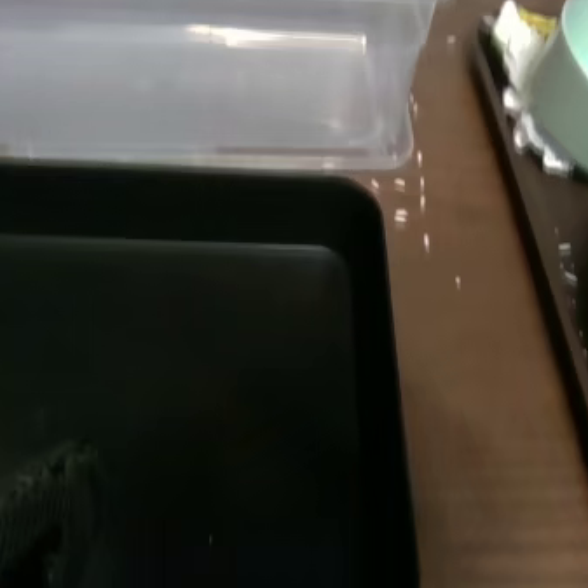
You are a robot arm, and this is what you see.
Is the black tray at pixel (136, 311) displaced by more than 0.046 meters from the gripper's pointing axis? yes
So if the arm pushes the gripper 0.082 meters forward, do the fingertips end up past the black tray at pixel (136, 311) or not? no
